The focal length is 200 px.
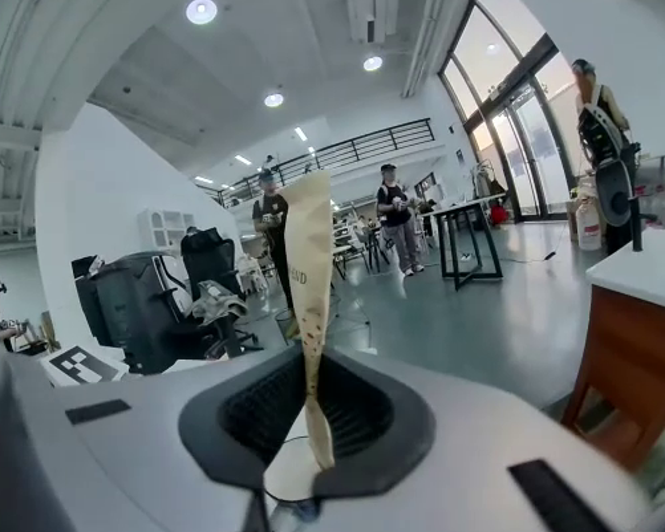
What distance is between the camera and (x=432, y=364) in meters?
0.995

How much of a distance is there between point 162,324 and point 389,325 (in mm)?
1767

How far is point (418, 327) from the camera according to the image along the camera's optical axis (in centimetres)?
139.7

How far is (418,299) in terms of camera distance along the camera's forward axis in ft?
6.072

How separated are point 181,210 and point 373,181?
16.776 feet

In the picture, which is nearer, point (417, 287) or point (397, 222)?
point (417, 287)

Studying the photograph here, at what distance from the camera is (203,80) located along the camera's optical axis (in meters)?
3.480

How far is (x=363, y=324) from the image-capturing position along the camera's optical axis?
170.3 cm

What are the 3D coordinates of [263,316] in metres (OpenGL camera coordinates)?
(-0.916, -0.687, -2.573)

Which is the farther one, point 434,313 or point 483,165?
point 483,165

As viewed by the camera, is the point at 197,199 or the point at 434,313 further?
the point at 197,199

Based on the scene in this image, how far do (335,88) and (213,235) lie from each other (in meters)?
5.887

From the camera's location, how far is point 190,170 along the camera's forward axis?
5.971 m

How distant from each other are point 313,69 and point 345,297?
5.950 metres

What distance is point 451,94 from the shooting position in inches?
149.37

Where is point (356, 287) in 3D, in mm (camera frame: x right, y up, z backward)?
(338, -301, -2833)

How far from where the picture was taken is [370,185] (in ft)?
19.107

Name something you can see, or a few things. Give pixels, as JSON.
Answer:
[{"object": "toothbrush packet", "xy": [307, 263]}, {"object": "cup", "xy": [290, 478]}]
